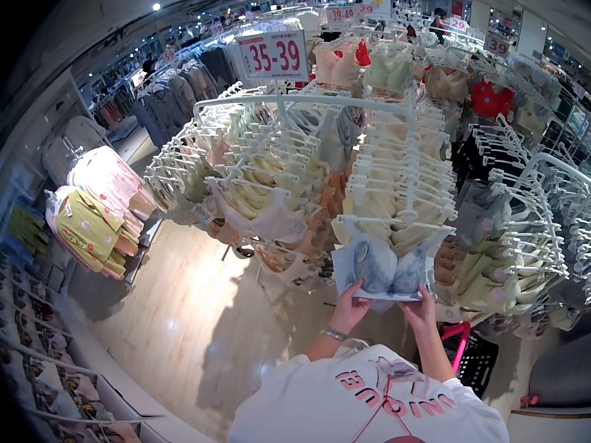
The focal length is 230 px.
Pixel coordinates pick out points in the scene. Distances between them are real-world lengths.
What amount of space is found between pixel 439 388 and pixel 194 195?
85.8cm

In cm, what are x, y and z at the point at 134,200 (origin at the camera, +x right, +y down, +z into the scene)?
(-154.8, -21.0, 177.0)

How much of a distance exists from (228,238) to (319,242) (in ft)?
1.469

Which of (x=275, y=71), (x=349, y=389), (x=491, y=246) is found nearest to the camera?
(x=349, y=389)

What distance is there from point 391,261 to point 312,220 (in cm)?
45.8

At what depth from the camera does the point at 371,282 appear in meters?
0.482

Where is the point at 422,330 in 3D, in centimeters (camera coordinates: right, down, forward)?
(28.7, 25.3, 42.1)

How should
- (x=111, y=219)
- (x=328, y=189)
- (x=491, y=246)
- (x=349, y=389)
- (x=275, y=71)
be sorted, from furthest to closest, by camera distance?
(x=111, y=219) → (x=328, y=189) → (x=275, y=71) → (x=491, y=246) → (x=349, y=389)

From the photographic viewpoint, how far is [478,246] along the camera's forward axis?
478mm

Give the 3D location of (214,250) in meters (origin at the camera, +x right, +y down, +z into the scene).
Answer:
(-0.718, 0.248, 1.899)

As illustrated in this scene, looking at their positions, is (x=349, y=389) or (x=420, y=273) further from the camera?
(x=420, y=273)

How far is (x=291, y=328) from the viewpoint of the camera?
142.6 cm

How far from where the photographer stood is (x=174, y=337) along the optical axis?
4.958 ft

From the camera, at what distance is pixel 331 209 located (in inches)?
40.84

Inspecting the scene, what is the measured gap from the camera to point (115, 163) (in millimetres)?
1433

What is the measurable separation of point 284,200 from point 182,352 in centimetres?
163.3

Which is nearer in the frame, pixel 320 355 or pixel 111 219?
pixel 320 355

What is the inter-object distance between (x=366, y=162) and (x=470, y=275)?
434mm

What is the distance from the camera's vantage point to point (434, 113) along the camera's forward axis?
26.07 inches

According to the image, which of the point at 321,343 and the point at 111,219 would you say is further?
the point at 111,219

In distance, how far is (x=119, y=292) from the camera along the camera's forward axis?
182.2cm

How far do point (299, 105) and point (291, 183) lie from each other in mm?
378

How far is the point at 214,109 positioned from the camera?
2.806ft
